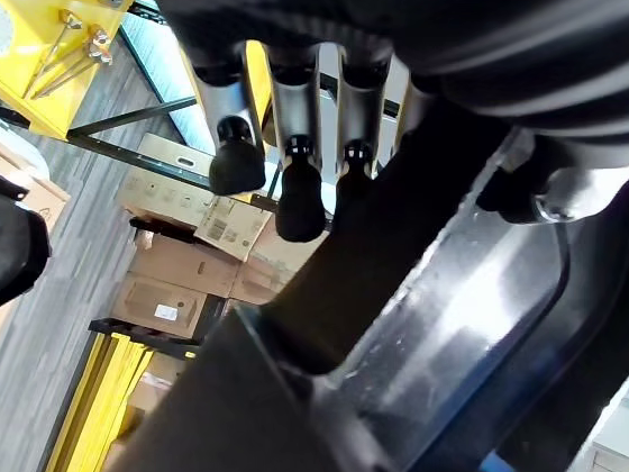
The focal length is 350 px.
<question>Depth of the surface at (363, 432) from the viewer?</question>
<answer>7.7 centimetres</answer>
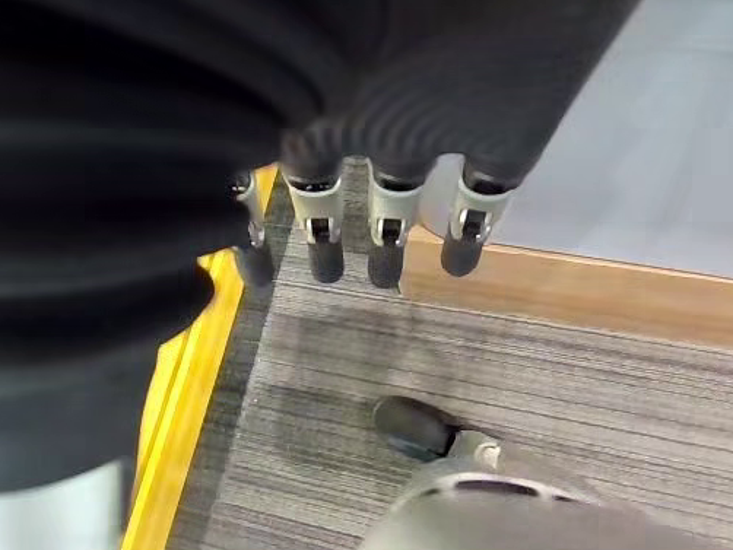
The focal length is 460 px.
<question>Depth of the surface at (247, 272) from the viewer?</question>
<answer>17.8 centimetres</answer>
